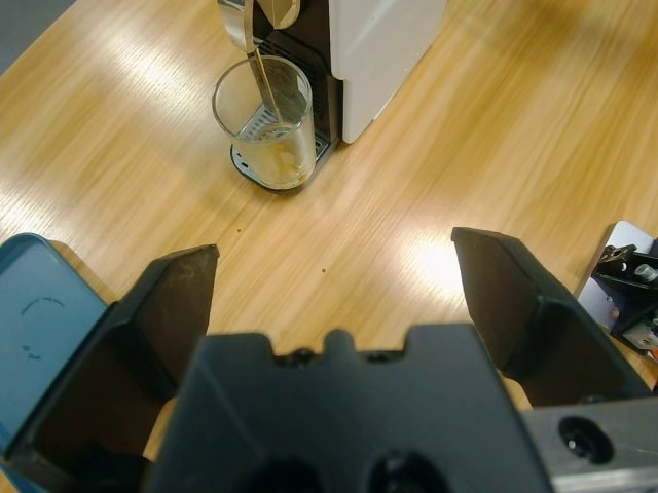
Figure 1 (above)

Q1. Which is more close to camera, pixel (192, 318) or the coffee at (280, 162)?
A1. pixel (192, 318)

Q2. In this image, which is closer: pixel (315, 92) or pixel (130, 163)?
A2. pixel (315, 92)

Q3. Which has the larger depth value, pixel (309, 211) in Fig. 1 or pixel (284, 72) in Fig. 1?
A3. pixel (309, 211) in Fig. 1

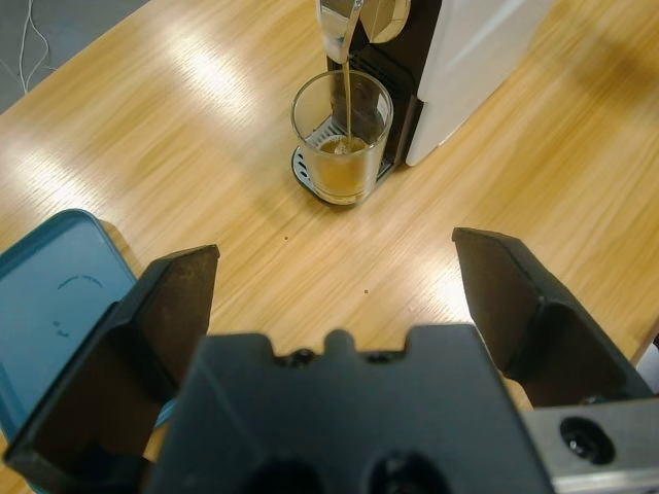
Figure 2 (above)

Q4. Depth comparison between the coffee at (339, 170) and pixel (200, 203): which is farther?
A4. pixel (200, 203)

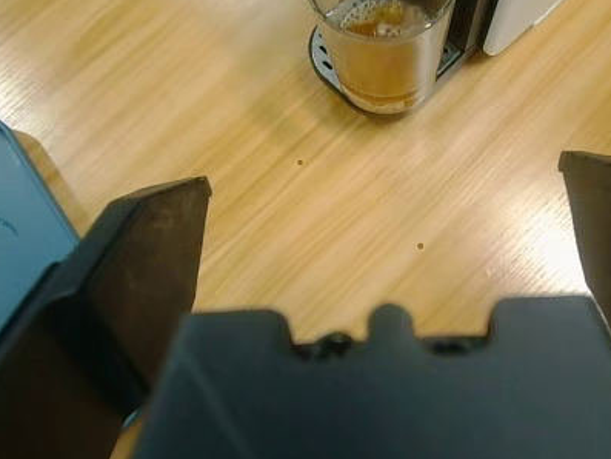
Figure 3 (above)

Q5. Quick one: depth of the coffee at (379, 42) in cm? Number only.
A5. 21.3

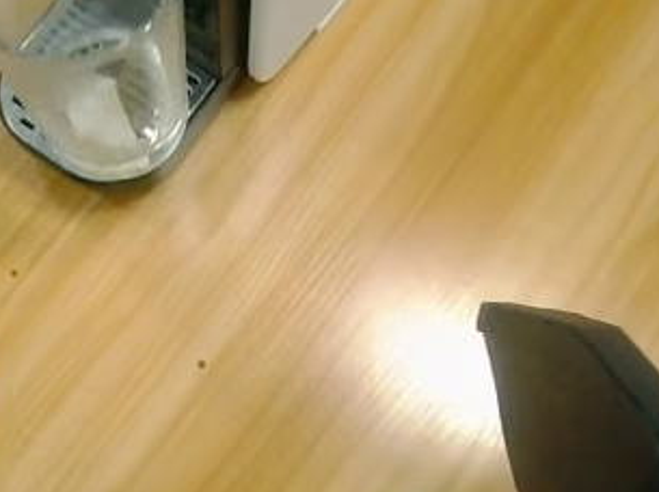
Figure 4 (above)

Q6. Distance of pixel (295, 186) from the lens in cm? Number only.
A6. 31.9

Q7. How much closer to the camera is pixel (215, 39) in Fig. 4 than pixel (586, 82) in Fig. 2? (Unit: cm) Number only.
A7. 5.7

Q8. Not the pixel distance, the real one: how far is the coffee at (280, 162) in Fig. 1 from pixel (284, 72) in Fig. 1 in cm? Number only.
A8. 6.6

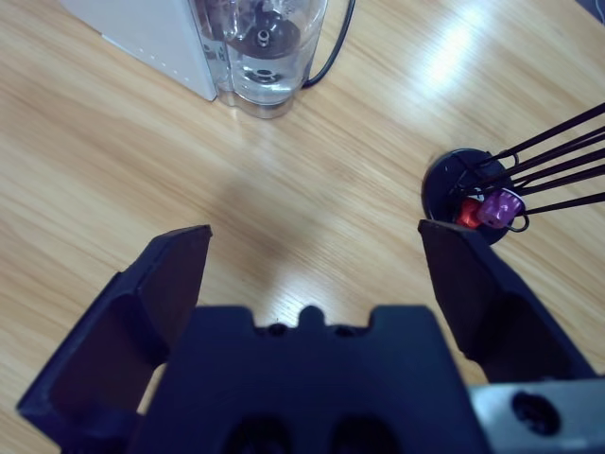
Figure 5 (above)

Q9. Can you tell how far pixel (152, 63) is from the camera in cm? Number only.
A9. 26.5

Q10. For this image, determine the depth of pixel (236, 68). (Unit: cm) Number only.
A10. 22.2

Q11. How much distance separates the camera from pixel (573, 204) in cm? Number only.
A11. 20.8

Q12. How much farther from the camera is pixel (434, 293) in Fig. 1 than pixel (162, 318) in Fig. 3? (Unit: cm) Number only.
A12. 19.9

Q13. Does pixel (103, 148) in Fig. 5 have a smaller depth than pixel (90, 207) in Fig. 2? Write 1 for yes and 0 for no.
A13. 1

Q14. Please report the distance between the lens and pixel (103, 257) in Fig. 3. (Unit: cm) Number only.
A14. 8.6

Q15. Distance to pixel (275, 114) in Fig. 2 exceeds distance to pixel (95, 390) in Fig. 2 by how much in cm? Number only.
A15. 27.9

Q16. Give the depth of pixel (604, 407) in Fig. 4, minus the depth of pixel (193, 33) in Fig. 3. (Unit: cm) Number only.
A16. -24.8

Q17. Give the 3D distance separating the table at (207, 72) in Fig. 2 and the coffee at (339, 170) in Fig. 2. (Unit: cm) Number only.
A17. 24.8

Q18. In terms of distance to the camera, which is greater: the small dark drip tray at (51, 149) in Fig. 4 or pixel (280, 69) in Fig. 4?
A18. pixel (280, 69) in Fig. 4

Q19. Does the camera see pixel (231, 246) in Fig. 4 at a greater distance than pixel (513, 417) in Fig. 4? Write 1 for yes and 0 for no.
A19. 1

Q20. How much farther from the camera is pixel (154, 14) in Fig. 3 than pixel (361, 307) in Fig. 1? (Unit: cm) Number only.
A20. 4.9

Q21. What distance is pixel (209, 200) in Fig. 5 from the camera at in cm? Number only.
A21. 27.2

